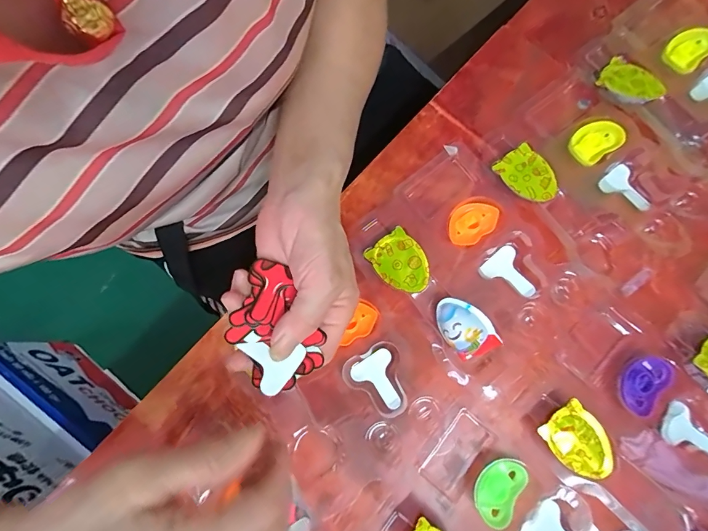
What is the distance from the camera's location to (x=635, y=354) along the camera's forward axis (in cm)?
29.6

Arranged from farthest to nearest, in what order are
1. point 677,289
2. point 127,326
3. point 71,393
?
point 127,326, point 71,393, point 677,289

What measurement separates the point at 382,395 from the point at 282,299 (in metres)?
0.12

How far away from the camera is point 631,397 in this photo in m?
0.29

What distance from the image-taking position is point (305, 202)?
0.751ft

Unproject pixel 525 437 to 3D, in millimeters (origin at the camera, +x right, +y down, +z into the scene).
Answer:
(131, 131, 285)

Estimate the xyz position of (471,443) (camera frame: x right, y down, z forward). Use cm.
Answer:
(9.1, 13.9, 29.2)

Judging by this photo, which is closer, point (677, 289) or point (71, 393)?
point (677, 289)

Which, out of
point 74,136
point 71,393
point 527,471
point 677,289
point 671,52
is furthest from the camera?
point 71,393

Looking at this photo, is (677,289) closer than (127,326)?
Yes

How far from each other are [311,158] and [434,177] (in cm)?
13.6

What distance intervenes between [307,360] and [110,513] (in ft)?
0.38

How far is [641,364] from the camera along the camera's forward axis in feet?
0.96

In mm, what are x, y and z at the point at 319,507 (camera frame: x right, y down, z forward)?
(-26, 182, 282)

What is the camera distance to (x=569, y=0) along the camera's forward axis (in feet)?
1.22

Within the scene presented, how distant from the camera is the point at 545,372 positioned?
0.30m

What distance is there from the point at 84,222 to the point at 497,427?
12.32 inches

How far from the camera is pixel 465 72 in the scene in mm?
358

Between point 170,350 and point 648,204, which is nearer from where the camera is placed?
point 648,204

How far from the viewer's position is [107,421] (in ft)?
2.60

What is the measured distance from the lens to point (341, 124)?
264mm

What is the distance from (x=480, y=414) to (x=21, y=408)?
0.83 m

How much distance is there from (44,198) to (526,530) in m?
0.37
